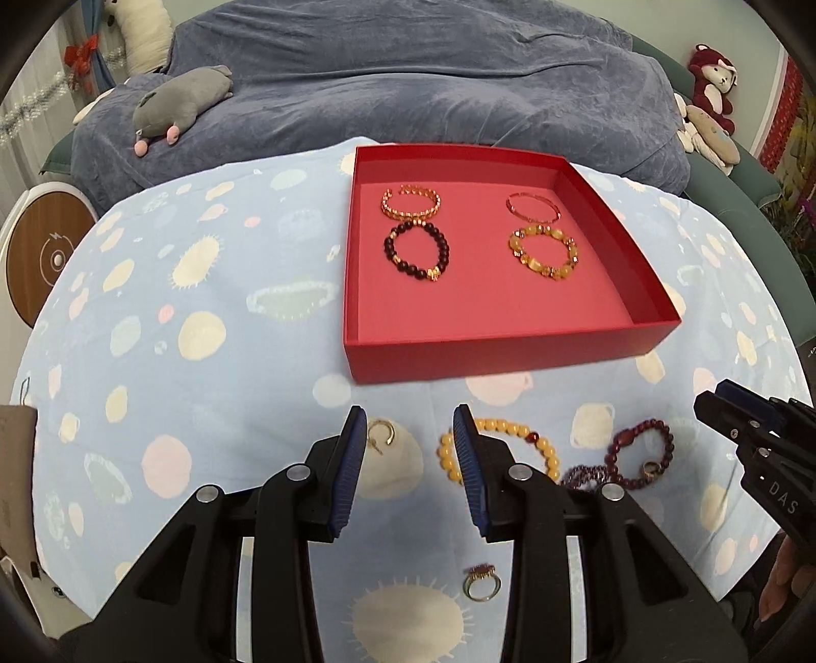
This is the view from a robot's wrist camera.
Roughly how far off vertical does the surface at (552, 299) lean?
90°
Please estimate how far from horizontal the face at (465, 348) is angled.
90°
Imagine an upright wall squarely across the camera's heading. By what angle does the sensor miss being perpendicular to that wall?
33°
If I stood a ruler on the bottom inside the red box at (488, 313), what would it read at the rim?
4.9 cm
